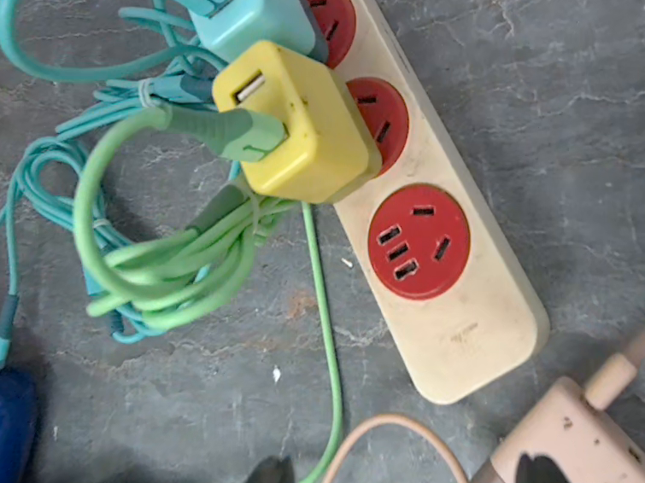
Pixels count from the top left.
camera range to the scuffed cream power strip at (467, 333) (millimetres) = 188
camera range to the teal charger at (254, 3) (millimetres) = 173
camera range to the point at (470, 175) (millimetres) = 207
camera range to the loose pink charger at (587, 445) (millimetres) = 170
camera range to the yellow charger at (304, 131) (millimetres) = 161
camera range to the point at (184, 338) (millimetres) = 278
